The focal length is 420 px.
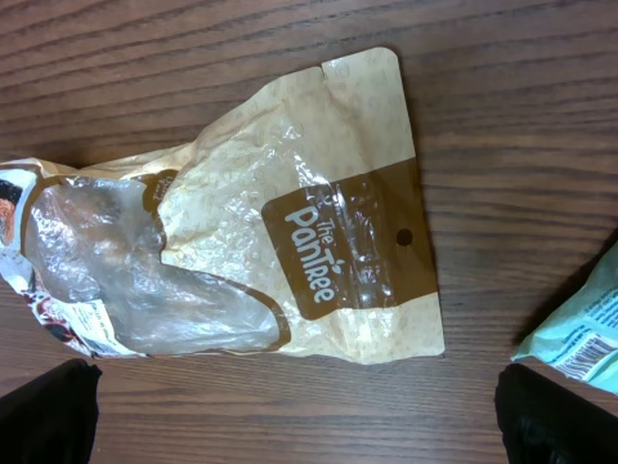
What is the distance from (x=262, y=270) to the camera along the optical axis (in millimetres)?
182

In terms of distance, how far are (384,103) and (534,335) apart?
0.12 meters

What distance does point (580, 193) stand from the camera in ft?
0.56

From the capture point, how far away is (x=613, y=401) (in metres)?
0.21

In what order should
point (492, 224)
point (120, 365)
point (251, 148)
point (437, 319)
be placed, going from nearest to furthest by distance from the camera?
point (251, 148) → point (492, 224) → point (437, 319) → point (120, 365)

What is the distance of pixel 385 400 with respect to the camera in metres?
0.24

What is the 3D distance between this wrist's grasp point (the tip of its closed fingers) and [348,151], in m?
0.09

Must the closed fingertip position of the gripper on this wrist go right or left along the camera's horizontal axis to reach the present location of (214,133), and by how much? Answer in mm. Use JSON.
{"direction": "left", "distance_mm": 38}

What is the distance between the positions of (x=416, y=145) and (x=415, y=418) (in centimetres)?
16.1

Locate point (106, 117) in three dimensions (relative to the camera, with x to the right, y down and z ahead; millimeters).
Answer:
(-99, -55, 201)

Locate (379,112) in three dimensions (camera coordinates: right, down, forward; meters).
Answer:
(0.027, -0.046, 0.160)

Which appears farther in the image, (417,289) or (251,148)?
(417,289)

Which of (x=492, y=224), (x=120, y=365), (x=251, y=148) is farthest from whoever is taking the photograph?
(x=120, y=365)

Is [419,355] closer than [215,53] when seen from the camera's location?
No

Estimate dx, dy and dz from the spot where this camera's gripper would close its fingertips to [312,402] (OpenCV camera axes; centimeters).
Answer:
(0.3, 7.0, 16.1)

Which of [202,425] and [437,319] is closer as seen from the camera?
[437,319]

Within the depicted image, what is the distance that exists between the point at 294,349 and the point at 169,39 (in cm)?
16.1

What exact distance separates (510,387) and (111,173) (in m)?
0.18

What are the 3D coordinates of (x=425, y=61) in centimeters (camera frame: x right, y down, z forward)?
(4.5, -6.6, 16.1)

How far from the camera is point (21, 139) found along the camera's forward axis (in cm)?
21.8

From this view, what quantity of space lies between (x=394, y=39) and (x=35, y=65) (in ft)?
0.55

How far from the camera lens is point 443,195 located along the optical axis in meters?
0.18

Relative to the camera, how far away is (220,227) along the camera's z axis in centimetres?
17.2

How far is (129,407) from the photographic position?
11.79 inches

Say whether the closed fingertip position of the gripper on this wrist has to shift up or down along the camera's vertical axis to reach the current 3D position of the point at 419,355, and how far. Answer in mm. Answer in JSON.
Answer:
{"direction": "down", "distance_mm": 31}

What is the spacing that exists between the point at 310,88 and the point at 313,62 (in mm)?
22

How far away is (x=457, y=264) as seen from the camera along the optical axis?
195 mm
